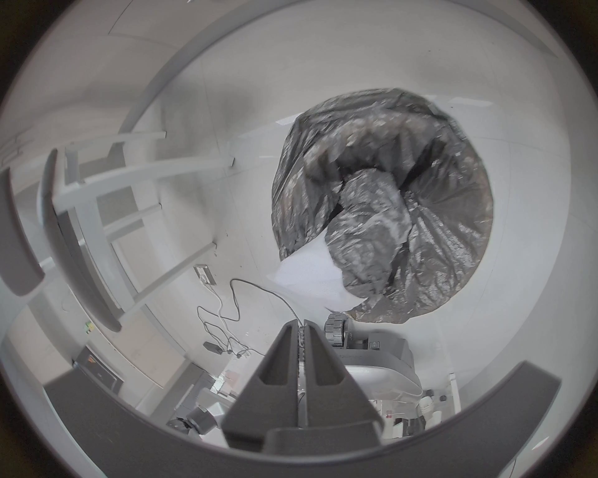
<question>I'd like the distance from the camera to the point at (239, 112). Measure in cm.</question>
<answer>35.1 cm</answer>
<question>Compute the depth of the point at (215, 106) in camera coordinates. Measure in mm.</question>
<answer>356 mm</answer>
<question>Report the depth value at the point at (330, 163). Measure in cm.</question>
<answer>13.5 cm</answer>
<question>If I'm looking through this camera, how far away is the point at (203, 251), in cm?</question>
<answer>53.4 cm</answer>
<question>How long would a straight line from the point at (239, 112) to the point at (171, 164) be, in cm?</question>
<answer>23.9 cm</answer>
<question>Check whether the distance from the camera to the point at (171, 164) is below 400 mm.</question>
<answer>yes</answer>
